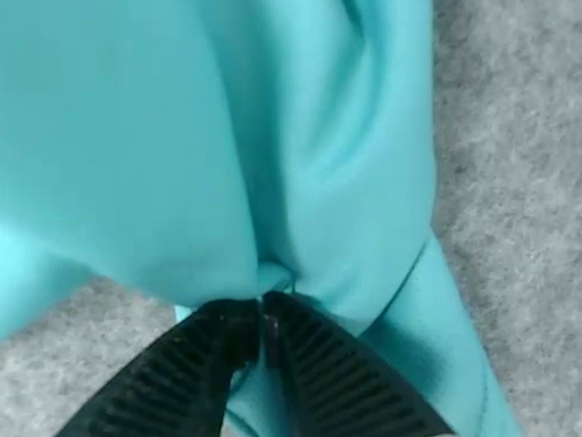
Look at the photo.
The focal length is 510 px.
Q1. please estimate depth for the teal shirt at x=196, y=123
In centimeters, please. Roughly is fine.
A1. 10

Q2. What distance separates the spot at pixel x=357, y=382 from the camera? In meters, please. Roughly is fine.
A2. 0.09

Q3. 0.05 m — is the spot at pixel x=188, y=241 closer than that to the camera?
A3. no

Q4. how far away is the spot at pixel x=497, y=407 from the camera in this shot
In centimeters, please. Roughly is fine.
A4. 13

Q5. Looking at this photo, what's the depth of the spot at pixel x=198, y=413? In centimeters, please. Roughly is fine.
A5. 9

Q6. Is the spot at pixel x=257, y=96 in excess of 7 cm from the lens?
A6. yes

